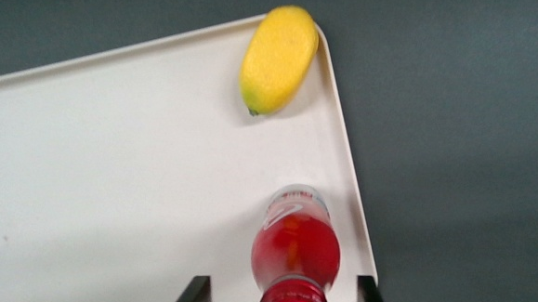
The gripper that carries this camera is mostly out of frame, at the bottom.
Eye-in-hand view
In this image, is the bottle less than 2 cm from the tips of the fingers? no
